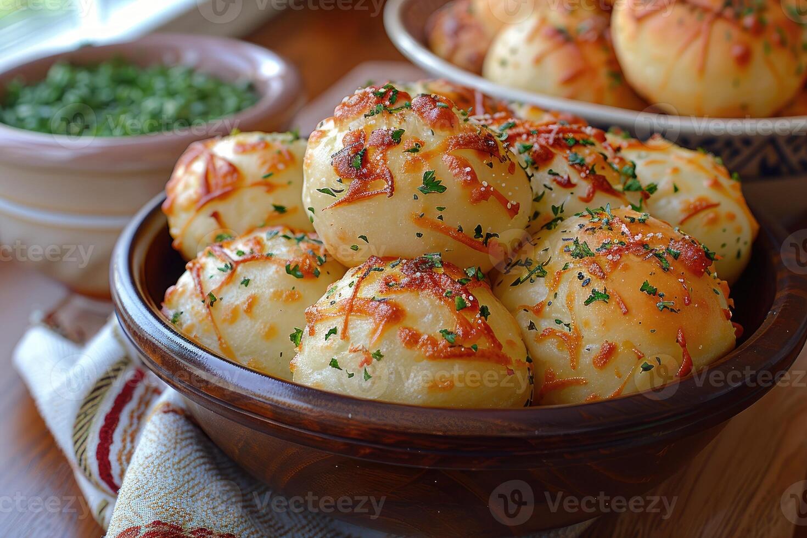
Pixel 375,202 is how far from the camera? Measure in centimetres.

29.5cm

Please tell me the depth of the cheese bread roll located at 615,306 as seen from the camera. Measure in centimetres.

29.2cm

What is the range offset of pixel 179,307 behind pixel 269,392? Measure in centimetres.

4.9cm

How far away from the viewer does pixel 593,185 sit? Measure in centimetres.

32.5cm

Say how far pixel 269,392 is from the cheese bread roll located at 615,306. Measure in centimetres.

9.0cm

